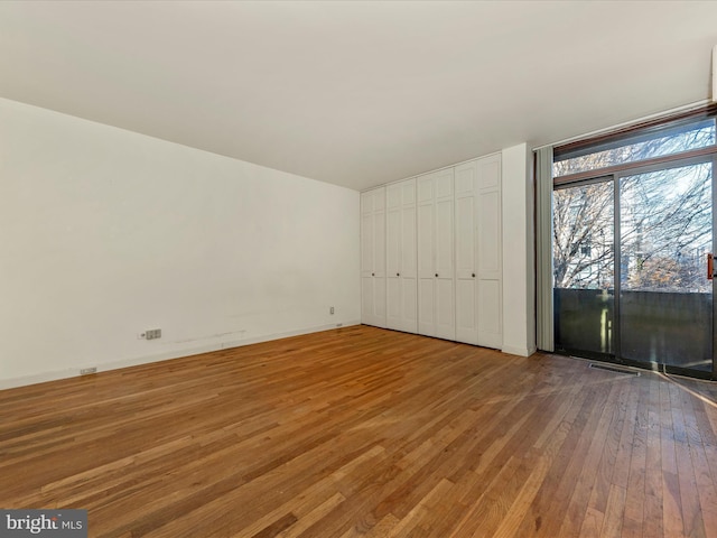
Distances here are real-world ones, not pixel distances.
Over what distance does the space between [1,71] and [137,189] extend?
133 cm

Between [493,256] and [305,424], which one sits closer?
[305,424]

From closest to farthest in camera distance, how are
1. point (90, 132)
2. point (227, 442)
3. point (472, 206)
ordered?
point (227, 442), point (90, 132), point (472, 206)

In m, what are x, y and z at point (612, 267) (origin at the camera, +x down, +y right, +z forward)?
(-0.02, 3.08, 3.43)

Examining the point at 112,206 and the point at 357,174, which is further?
the point at 357,174

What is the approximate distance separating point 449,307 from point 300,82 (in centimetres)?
362

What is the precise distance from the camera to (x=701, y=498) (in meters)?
1.39

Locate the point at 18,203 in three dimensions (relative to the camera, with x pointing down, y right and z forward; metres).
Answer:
(-0.66, -3.40, 2.83)

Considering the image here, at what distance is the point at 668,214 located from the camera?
10.1 ft

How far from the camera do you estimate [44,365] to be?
2.91m

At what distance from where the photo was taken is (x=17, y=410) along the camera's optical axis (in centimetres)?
232

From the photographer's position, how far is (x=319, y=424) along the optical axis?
2.09 meters

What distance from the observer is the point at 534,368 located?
325 cm

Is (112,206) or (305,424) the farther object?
(112,206)

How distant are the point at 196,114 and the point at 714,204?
536 cm

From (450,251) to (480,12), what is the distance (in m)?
3.11

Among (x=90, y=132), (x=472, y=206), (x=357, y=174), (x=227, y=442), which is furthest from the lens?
(x=357, y=174)

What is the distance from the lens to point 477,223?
4.18 m

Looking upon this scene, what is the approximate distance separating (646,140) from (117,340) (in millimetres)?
6498

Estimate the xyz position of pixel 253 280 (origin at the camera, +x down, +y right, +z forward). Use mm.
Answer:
(186, -1660, 4480)

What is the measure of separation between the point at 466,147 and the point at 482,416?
3.26 meters

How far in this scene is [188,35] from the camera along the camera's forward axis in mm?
1965

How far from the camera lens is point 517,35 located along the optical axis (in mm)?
1956
